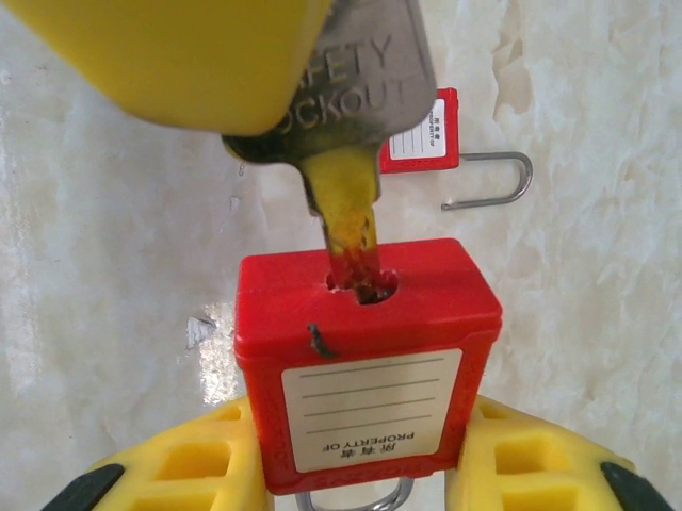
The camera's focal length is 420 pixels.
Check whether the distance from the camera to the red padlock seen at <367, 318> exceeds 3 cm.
yes
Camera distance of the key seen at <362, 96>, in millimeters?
45 mm
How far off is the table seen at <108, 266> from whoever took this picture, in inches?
7.3 in
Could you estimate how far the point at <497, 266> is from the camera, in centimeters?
25.0 cm
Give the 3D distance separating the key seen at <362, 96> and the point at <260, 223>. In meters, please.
0.162 m
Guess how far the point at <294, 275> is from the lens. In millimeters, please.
65 mm
